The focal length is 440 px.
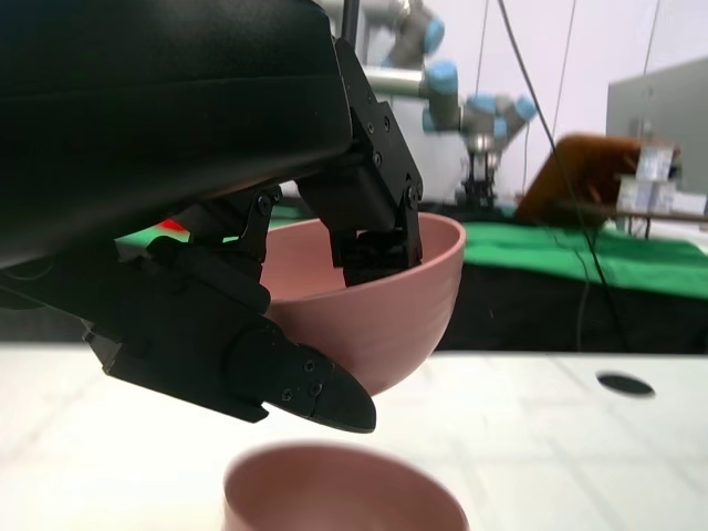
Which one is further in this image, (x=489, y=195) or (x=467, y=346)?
(x=489, y=195)

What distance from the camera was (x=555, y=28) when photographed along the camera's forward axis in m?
1.67

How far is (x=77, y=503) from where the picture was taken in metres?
0.29

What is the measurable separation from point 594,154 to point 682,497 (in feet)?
2.44

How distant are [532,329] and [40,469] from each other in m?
0.71

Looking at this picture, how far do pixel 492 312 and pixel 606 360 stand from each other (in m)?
0.22

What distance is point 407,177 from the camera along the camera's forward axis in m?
0.14

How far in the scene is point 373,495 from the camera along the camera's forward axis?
0.788 feet

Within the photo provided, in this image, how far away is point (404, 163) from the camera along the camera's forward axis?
134mm

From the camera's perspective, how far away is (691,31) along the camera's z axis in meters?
1.63

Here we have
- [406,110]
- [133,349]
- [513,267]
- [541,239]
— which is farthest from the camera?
[406,110]

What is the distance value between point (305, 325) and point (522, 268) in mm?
702

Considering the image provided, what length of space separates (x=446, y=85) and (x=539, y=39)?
2.877 ft

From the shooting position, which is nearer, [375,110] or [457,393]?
[375,110]

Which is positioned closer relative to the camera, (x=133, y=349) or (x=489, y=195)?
(x=133, y=349)

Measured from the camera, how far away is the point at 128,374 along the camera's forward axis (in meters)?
0.08

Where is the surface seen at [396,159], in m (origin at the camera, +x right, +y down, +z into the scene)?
(0.011, -0.031, 0.128)

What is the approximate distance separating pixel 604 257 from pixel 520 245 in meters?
0.15

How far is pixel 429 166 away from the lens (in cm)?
184.4

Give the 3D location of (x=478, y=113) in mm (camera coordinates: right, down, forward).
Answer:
(315, -406, 1163)

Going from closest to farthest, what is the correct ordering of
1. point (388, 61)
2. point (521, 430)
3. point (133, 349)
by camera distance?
1. point (133, 349)
2. point (521, 430)
3. point (388, 61)

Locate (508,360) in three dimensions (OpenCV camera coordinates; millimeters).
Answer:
(191, 121, 562)

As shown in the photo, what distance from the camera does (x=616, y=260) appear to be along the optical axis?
78.7cm
